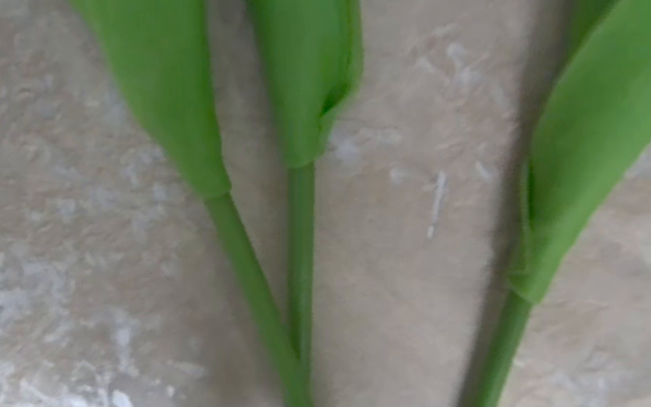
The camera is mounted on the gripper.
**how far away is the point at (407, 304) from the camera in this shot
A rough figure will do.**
10 cm

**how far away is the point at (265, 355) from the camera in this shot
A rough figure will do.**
10 cm

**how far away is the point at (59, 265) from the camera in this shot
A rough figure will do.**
9 cm

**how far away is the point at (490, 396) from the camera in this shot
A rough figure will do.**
10 cm

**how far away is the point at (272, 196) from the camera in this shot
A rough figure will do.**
9 cm

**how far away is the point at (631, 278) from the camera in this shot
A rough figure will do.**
10 cm

